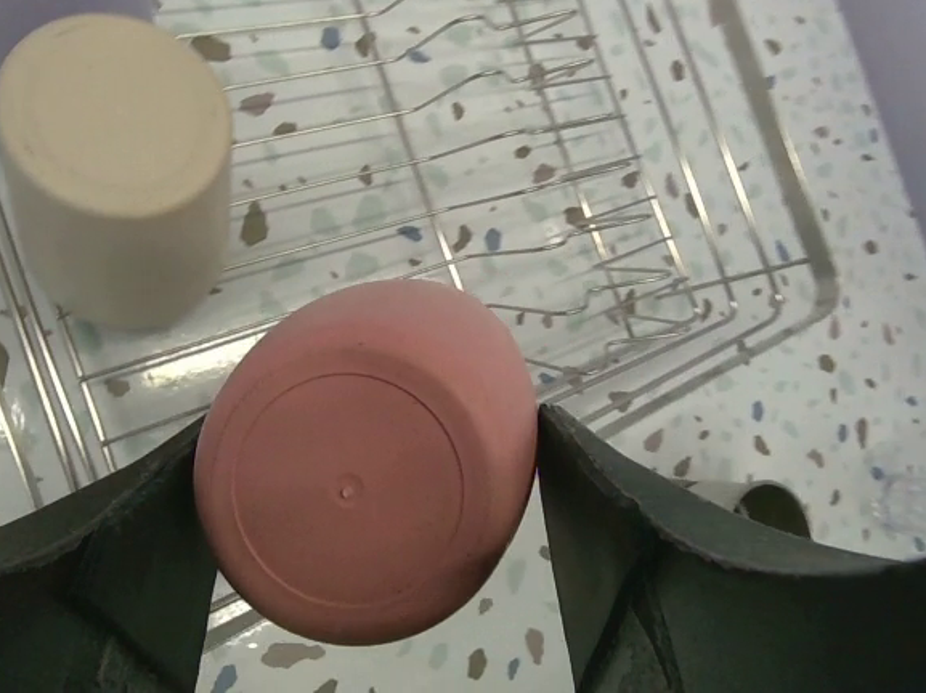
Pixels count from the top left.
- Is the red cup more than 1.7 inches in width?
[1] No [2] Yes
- 2
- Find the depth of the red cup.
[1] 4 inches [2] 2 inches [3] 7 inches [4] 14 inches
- 1
